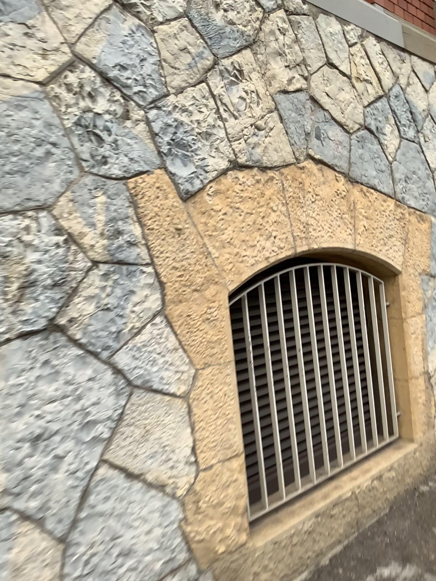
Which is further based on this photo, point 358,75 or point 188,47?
point 358,75

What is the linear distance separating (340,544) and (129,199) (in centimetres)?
179

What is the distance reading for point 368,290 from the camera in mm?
2590

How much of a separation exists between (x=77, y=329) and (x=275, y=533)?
122 centimetres

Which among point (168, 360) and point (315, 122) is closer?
point (168, 360)

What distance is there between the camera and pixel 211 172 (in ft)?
6.05

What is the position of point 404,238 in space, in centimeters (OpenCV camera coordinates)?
(108, -26, 279)

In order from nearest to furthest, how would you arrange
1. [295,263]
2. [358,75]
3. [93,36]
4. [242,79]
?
[93,36]
[242,79]
[295,263]
[358,75]

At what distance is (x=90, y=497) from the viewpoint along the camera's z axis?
4.67ft

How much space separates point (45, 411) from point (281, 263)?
126cm

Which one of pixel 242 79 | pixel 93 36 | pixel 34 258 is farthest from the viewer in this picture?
pixel 242 79

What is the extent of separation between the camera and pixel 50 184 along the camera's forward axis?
140cm

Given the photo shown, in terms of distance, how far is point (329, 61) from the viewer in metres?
2.40

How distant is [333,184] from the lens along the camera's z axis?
2.38 m

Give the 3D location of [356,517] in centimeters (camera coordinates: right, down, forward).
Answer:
(67, 113, 233)

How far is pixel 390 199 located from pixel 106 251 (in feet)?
5.93

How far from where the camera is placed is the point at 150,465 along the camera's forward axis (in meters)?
1.57

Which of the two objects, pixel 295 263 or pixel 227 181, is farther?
pixel 295 263

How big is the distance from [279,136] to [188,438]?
4.31 ft

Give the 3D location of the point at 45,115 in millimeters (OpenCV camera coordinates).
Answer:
(-502, -493, 1412)

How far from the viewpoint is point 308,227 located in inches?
87.0

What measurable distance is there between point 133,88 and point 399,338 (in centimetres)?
198

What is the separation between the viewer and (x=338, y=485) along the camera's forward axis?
2326mm
